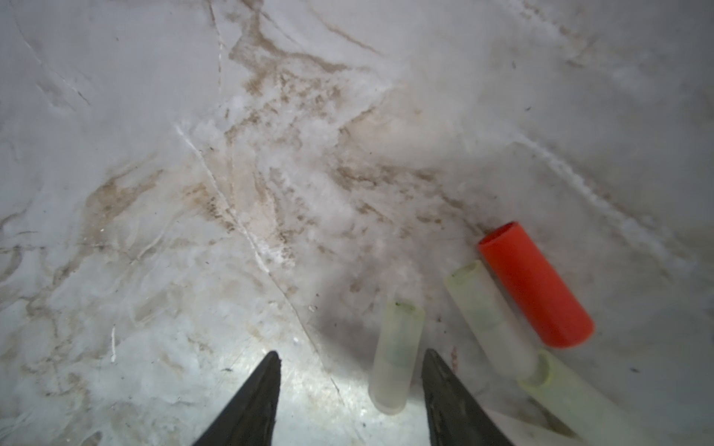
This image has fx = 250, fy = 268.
Toward the red cap @ (534, 283): must the translucent cap @ (396, 355) shift left or right in the frame? Right.
Up or down: where is the red cap @ (534, 283) in the image relative to the translucent cap @ (396, 355)? Up.
